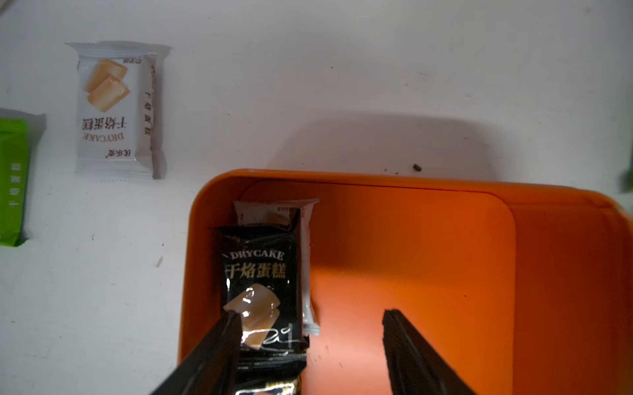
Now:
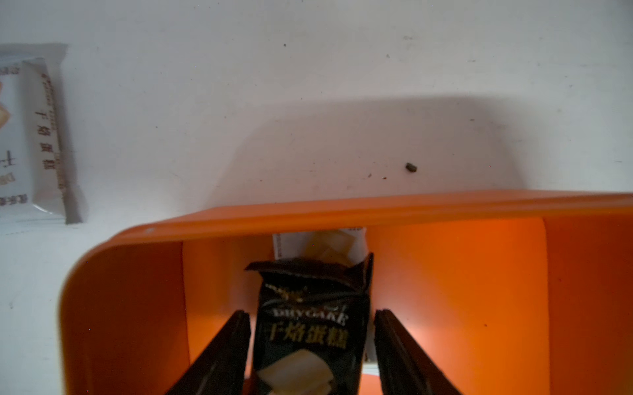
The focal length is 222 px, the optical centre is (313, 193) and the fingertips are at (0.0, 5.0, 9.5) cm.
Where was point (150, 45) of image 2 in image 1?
[232, 55]
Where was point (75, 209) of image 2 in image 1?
[157, 168]
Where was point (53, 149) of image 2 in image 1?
[151, 120]
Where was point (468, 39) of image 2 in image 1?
[467, 80]
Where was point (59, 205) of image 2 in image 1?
[149, 163]
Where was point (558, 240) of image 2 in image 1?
[523, 229]
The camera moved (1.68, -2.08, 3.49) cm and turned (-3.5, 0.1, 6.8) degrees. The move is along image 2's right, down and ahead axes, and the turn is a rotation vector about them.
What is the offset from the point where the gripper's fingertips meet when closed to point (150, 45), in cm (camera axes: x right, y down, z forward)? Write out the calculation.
Same point in image 1: (232, 55)
Lens distortion: small
With the camera's turn undone = (232, 55) rotated by (3.5, -0.1, -6.8) degrees = (211, 47)
Shift in x = 211 - 150 = 61 px
Pixels from centre = 211 - 313 = -102 px
Depth = (focal length * move right - pixels from centre * move ahead) / shift = (222 * 1.68 - (-102) * 3.49) / 61 = (372.96 - (-355.98)) / 61 = 728.94 / 61 = 11.9 cm
Right of the camera ≈ -8.7 cm
Down from the camera ≈ -7.4 cm
From the fingertips = (right, down, depth) - fingertips = (-8.7, -7.4, 11.9) - (0.0, 5.0, 9.5) = (-8.7, -12.4, 2.4) cm
Between the fingers? no
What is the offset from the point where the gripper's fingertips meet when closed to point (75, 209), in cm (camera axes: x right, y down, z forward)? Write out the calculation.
Same point in image 1: (157, 168)
Lens distortion: small
With the camera's turn undone = (157, 168) rotated by (3.5, -0.1, -6.8) degrees = (153, 173)
Shift in x = 153 - 75 = 78 px
Pixels from centre = 153 - 313 = -160 px
Depth = (focal length * move right - pixels from centre * move ahead) / shift = (222 * 1.68 - (-160) * 3.49) / 78 = (372.96 - (-558.4)) / 78 = 931.36 / 78 = 11.9 cm
Right of the camera = (x - centre x) * depth / focal length = (75 - 313) * 11.9 / 222 = -12.8 cm
Down from the camera = (y - centre y) * depth / focal length = (209 - 193) * 11.9 / 222 = 0.9 cm
From the fingertips = (right, down, depth) - fingertips = (-12.8, 0.9, 11.9) - (0.0, 5.0, 9.5) = (-12.8, -4.1, 2.4) cm
Between the fingers? no
